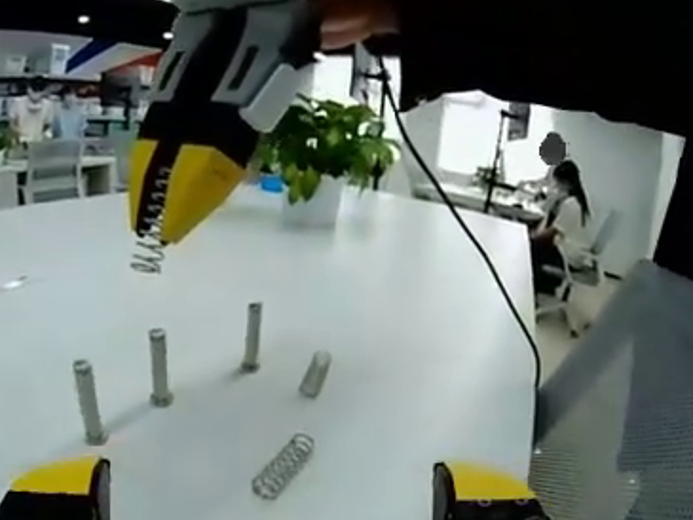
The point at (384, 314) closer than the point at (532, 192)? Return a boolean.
true
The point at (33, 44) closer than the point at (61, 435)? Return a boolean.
false
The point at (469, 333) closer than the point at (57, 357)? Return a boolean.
false
